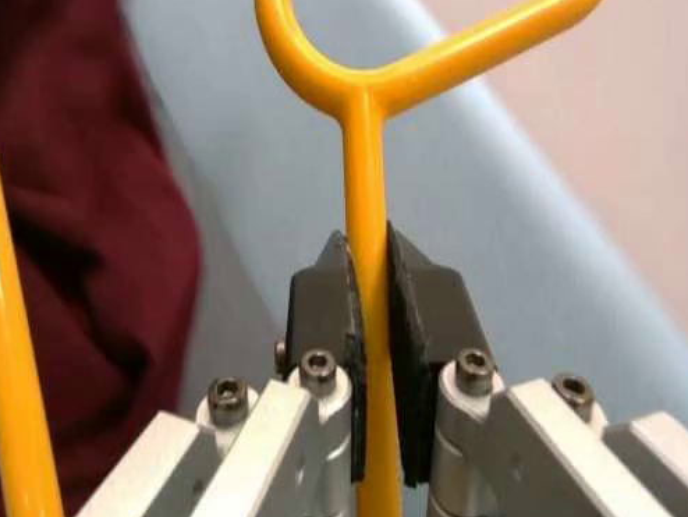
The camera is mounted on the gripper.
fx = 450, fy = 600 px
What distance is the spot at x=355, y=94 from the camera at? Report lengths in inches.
5.3in
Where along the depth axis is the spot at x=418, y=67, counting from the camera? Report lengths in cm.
13.4cm
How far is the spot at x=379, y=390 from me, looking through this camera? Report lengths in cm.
12.0cm
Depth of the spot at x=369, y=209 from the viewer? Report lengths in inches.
5.0in
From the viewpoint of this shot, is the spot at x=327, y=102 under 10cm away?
no
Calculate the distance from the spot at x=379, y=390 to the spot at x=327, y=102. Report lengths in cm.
6.4cm
